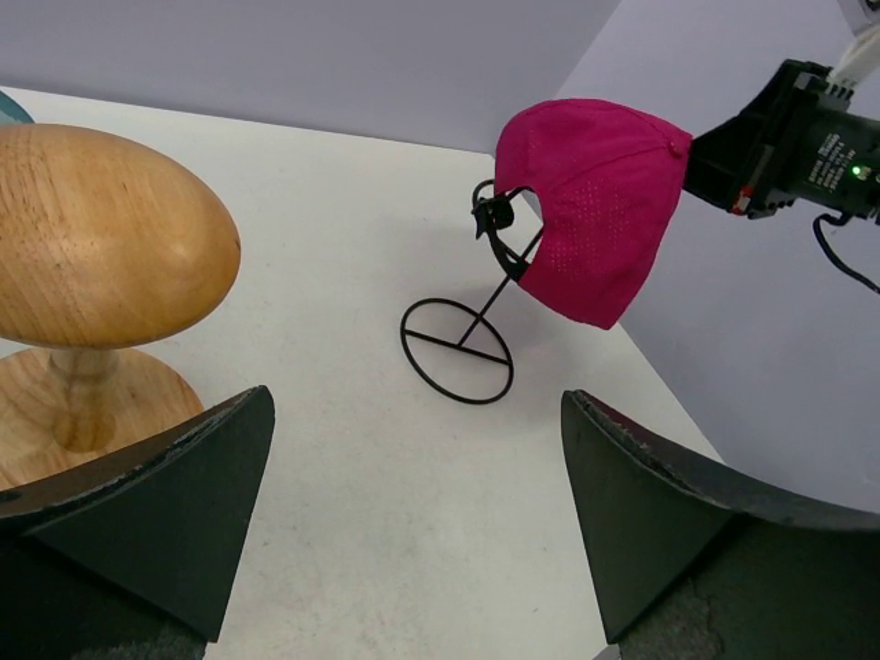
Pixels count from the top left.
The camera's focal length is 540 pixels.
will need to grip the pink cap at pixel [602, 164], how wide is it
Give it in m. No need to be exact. 0.14
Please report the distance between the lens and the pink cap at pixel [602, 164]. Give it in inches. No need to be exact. 15
